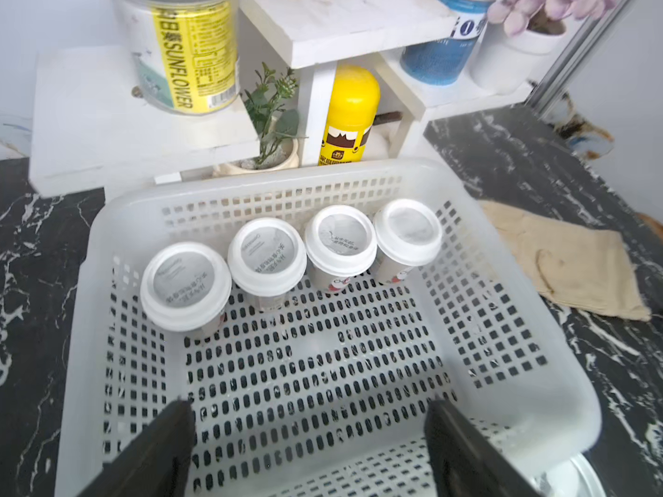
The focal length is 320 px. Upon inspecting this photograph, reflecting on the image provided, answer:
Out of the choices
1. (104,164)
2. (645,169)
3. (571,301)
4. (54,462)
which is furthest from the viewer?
(645,169)

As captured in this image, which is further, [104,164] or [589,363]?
[589,363]

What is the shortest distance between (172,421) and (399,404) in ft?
0.887

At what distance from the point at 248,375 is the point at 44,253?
25.8 cm

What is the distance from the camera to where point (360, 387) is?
30.9cm

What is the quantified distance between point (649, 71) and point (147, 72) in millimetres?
731

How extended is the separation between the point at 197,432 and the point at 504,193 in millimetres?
503

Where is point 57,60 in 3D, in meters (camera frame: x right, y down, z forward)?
(-0.228, -0.146, 0.242)

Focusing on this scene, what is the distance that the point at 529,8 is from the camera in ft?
0.857

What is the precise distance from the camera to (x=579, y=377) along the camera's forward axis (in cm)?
25.1

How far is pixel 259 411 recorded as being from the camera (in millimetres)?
284

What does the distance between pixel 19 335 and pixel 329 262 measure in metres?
0.299

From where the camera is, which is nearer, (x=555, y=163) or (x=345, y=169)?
(x=345, y=169)

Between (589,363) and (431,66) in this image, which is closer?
(431,66)

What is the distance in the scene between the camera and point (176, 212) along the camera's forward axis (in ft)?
0.874

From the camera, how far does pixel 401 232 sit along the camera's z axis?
319 mm

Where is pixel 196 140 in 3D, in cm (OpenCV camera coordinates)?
(-10.0, -7.5, 22.4)

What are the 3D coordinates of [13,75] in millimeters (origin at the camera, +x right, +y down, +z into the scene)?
(-362, -184, 329)

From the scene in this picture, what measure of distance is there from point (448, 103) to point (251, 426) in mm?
337

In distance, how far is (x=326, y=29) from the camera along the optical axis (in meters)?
0.198

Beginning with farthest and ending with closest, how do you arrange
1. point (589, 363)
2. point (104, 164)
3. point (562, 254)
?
point (562, 254), point (589, 363), point (104, 164)

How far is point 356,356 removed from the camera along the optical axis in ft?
1.063

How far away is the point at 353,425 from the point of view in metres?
0.291
